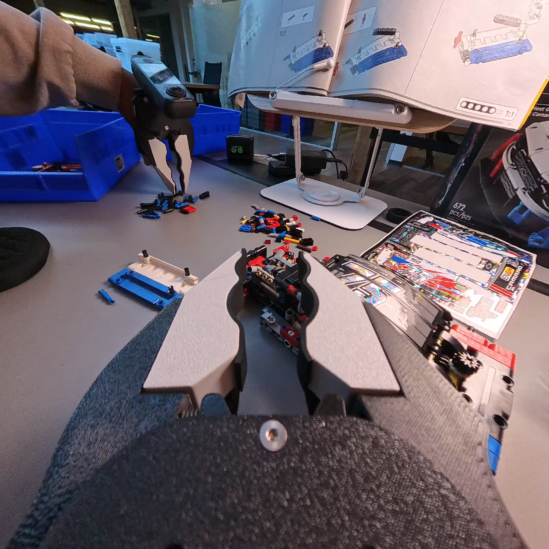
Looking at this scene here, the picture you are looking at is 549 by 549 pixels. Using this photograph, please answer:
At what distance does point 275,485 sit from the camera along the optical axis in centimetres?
4.3

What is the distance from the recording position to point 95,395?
0.198 feet

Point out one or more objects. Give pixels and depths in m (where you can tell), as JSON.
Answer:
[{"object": "grey table", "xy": [89, 341], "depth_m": 0.202}, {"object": "sticker sheet", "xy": [445, 267], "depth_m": 0.292}, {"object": "instruction book", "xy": [386, 53], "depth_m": 0.283}, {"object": "white stand", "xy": [323, 205], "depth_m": 0.444}, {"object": "half-built car", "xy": [279, 285], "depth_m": 0.203}, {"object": "blue bin", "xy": [59, 166]}]

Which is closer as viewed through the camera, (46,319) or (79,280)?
(46,319)

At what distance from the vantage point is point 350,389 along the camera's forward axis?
6.3cm

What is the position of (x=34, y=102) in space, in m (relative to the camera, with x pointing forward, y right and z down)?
(0.320, -0.334, -0.239)

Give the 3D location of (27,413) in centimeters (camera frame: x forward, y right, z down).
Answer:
(15.8, -16.9, 9.5)

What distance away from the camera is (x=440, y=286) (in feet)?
0.893

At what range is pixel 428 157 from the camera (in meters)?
3.203

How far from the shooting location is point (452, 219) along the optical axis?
39.5 cm

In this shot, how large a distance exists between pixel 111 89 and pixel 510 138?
57.7 centimetres

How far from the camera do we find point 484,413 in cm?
12.9

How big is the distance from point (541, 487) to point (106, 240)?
472mm

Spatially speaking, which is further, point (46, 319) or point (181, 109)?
point (181, 109)

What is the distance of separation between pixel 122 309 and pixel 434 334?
0.272 meters

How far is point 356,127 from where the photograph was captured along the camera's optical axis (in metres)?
4.643

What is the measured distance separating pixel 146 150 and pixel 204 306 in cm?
39.8

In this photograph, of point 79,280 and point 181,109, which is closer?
point 79,280
